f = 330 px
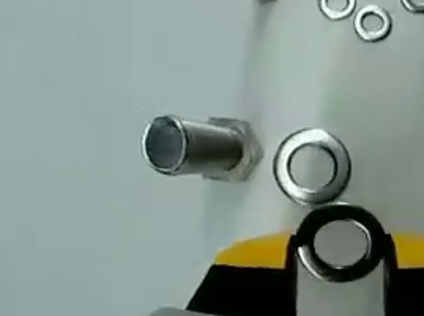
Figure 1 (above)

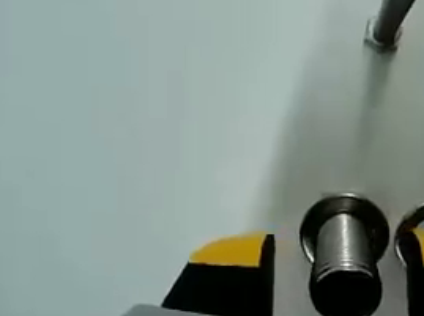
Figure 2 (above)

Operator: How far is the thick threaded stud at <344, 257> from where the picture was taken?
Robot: 3.4 inches
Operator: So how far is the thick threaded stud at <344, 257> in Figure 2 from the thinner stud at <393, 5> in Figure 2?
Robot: 3.2 inches
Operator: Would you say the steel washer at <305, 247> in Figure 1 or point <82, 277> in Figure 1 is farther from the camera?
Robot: point <82, 277> in Figure 1
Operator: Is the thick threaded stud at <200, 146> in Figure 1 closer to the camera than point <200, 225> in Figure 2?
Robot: yes
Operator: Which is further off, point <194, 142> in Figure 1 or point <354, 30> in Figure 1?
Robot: point <354, 30> in Figure 1
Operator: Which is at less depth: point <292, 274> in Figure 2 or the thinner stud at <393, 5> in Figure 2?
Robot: the thinner stud at <393, 5> in Figure 2
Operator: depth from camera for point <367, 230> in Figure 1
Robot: 4.8 inches
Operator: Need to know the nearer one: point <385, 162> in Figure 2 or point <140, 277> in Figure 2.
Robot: point <385, 162> in Figure 2
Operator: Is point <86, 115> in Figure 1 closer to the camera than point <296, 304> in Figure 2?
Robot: no
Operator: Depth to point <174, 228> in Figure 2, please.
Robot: 6.7 inches
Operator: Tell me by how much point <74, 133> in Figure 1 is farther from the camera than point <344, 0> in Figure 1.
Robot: 2.5 inches
